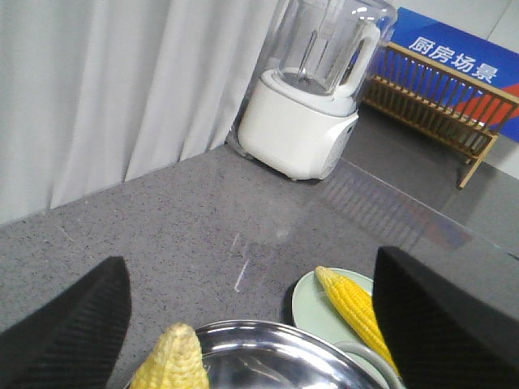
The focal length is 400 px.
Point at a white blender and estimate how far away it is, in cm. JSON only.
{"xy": [300, 117], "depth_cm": 74.5}
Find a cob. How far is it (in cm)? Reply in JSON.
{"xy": [173, 366], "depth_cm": 19.0}
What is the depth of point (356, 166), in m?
0.994
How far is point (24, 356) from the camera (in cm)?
6.8
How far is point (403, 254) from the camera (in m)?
0.112
